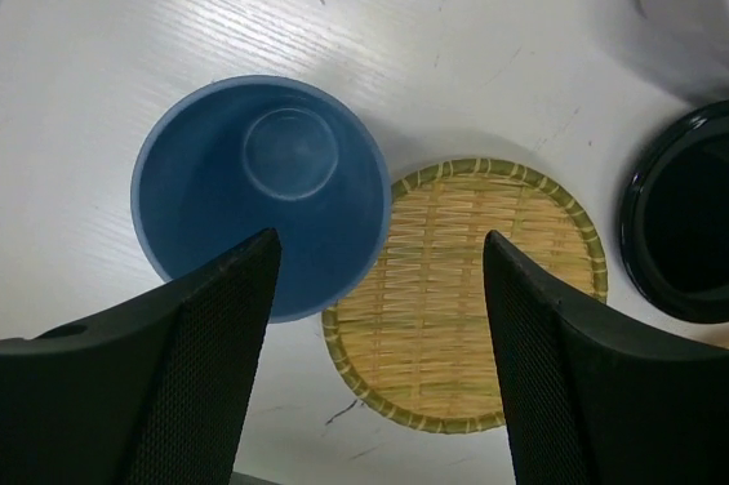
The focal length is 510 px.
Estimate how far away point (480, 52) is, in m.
0.301
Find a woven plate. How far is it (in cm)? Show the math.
Pixel: (408, 337)
Opposite edges: (367, 402), (550, 179)
Size in pixels = √((550 − 367)² + (402 − 179)²) = 288 px
Actual size ≈ 17.5 cm
Distance from the camera = focal length × actual size ÷ size in pixels = 510 × 17.5 ÷ 288 = 31.0 cm
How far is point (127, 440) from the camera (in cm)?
6.9
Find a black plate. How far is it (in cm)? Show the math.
Pixel: (715, 213)
Opposite edges: (715, 103), (715, 321)
Size in pixels = 321 − 103 = 218 px
Actual size ≈ 14.7 cm
Distance from the camera = focal length × actual size ÷ size in pixels = 510 × 14.7 ÷ 218 = 34.4 cm
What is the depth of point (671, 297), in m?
0.333
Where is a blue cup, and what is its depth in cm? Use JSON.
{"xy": [253, 155], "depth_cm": 29.1}
